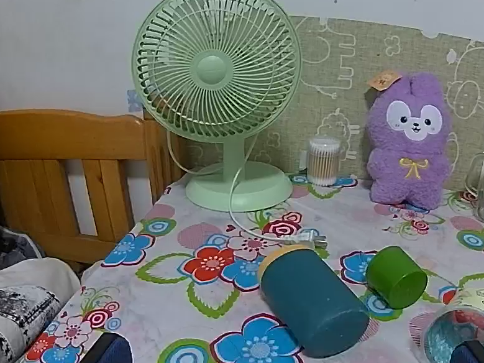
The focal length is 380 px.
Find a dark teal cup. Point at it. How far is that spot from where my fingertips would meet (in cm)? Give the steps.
Where the fingertips would meet: at (287, 327), depth ≈ 13.1 cm
Dark teal cup: at (312, 302), depth ≈ 31.6 cm
Ahead = object depth - fingertip depth = 31.6 - 13.1 = 18.5 cm
Right of the fingertips ≈ 2.1 cm
Down from the fingertips ≈ 2.8 cm
Total distance = √(ahead² + right² + down²) = √(18.5² + 2.1² + 2.8²) = 18.8 cm
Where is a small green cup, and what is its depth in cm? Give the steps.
Pixel: (396, 277)
Edges: (379, 295), (412, 260)
Size in pixels = √((412 - 379)² + (295 - 260)²) = 48 px
Physical size ≈ 4.9 cm
Depth = focal length × physical size / size in pixels = 380 × 4.9 / 48 = 38.8 cm
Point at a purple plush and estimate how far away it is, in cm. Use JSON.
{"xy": [412, 142], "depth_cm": 55.6}
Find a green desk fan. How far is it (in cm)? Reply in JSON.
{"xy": [222, 92], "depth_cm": 44.2}
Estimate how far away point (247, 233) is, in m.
0.509
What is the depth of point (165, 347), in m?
0.324
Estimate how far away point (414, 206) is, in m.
0.601
